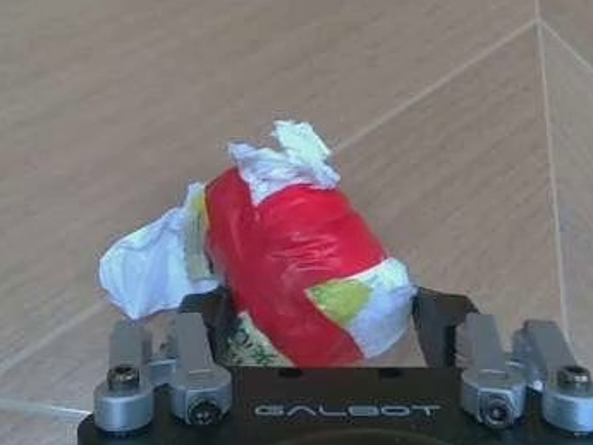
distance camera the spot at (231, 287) 20 centimeters
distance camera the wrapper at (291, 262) 19 centimeters
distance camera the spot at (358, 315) 19 centimeters
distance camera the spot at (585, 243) 27 centimeters
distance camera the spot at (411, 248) 26 centimeters
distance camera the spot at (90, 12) 26 centimeters
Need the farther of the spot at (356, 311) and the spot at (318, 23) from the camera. the spot at (318, 23)
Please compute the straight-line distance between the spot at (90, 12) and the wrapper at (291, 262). 15 centimeters
